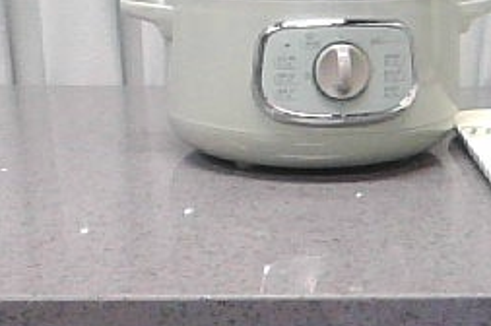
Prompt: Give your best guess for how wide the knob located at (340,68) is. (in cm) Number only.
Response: 3.9

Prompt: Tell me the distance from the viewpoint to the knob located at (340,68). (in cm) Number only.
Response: 67.7

